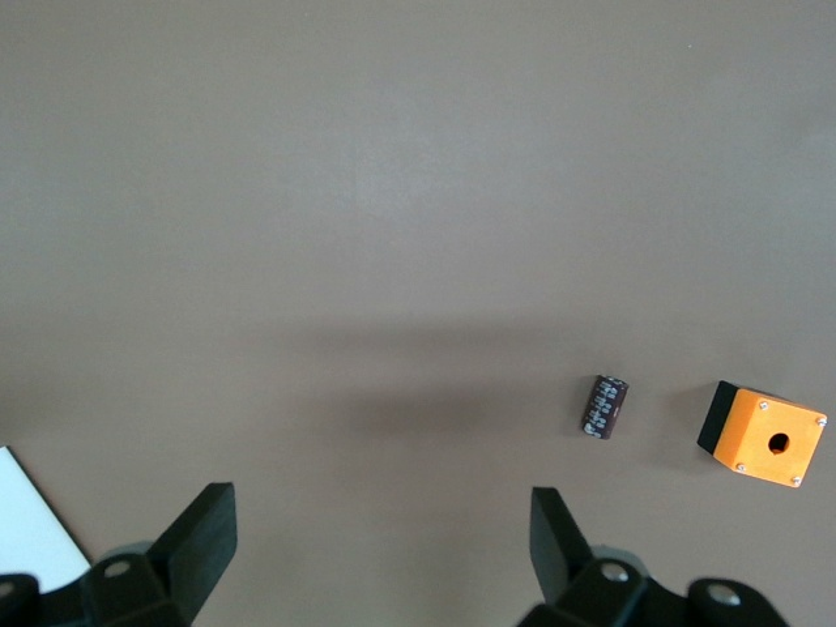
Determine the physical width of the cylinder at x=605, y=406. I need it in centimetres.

Roughly 3 cm.

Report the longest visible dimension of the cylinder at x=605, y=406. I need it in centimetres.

around 6 cm

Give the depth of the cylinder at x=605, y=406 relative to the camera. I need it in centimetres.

It's roughly 52 cm from the lens.

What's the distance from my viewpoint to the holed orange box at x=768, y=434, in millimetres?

About 483 mm.

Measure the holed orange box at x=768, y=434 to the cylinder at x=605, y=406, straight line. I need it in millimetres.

152 mm or so.

